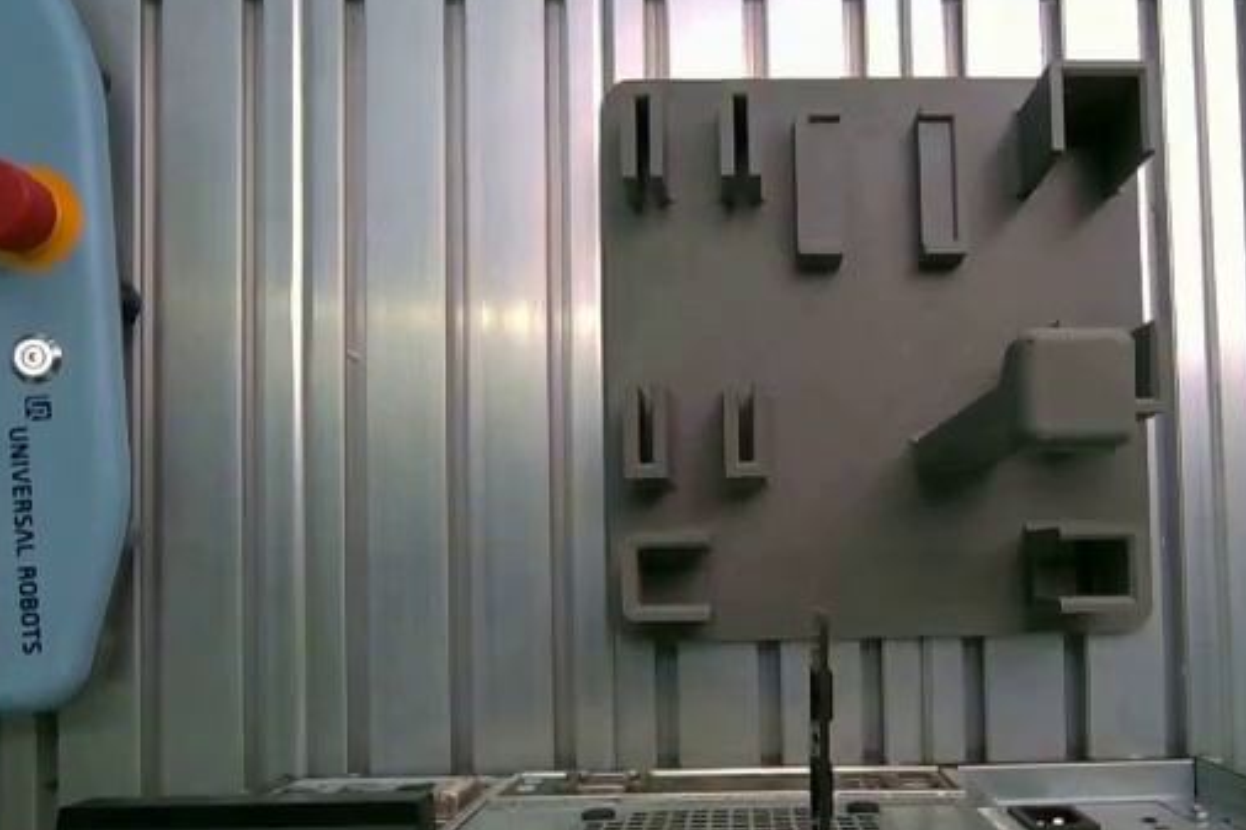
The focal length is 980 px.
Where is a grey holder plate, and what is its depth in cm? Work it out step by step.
Position in the image: (836, 252)
Edges: (871, 83), (892, 637)
Size in pixels = sqrt((892 - 871)^2 + (637 - 83)^2) = 554 px
Actual size ≈ 21.4 cm
Distance = focal length * actual size / size in pixels = 980 * 21.4 / 554 = 37.9 cm
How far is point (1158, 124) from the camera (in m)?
0.386
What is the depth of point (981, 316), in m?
0.375
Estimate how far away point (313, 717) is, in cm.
37.0
